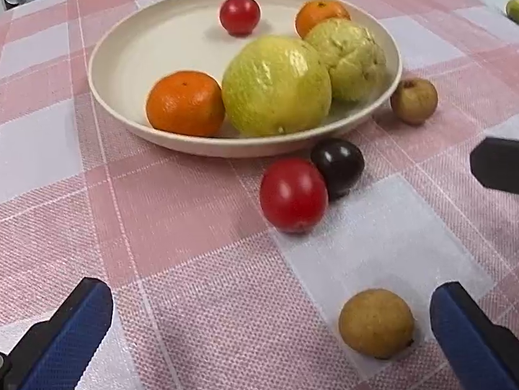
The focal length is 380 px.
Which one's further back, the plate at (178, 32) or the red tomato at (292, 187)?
The plate

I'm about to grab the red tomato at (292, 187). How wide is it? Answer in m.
Around 0.027 meters

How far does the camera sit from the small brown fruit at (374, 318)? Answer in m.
Around 0.116 meters

